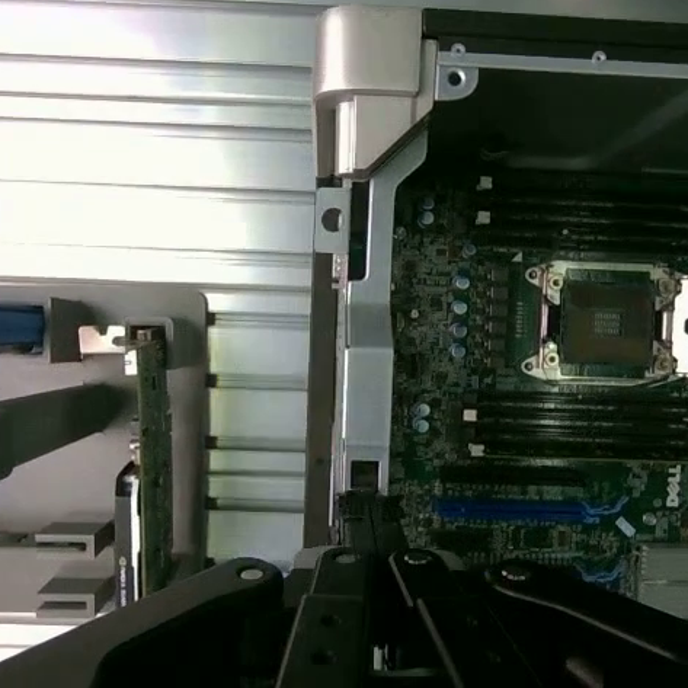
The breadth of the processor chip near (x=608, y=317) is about 58 millimeters.
